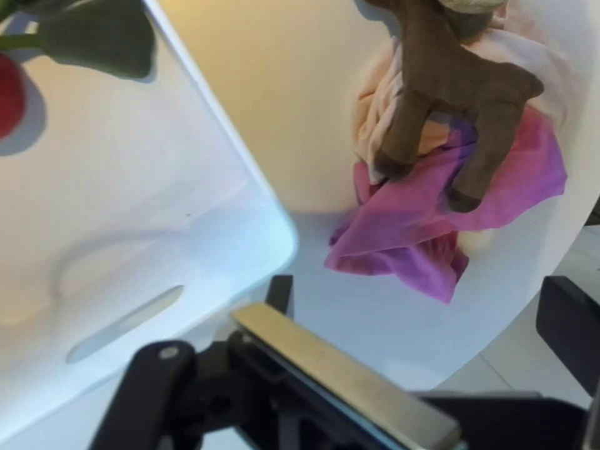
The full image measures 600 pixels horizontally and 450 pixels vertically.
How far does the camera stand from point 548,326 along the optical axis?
150 millimetres

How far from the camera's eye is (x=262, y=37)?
0.388 metres

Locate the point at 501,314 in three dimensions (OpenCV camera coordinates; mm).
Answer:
(263, 116, 581)

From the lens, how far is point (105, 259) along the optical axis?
1.426 feet

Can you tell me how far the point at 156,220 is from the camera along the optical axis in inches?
16.96

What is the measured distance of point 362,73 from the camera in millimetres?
416

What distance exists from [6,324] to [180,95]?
261 mm

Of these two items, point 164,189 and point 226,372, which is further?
point 164,189

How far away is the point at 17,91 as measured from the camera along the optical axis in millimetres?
340

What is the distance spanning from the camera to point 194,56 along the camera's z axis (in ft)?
1.255

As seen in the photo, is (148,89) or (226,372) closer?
(226,372)

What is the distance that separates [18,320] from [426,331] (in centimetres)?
43.4

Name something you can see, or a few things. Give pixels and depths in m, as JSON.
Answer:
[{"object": "moose", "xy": [467, 80], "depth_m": 0.365}, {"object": "clothes", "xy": [417, 218], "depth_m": 0.400}]

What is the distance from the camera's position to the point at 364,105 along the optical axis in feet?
1.382

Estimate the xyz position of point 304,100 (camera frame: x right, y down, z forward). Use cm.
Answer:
(0.4, -11.3, 41.5)

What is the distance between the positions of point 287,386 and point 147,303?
11.43 inches

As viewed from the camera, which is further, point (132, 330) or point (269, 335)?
point (132, 330)

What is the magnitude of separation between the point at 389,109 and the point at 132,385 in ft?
1.140
